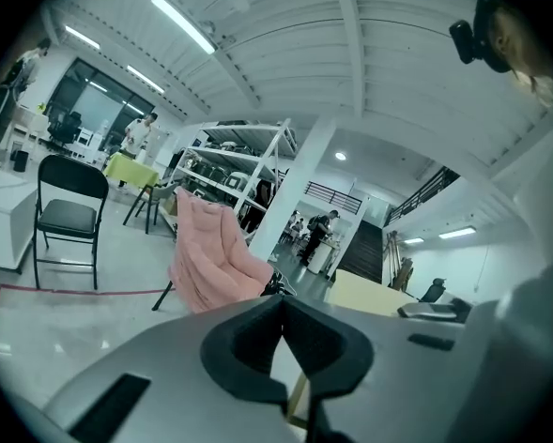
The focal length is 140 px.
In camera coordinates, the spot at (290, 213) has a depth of 1.84 meters.
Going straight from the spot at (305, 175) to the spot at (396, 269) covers 3.43 meters.
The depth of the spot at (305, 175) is 1.80 meters.
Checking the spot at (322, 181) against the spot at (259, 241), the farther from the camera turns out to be the spot at (322, 181).
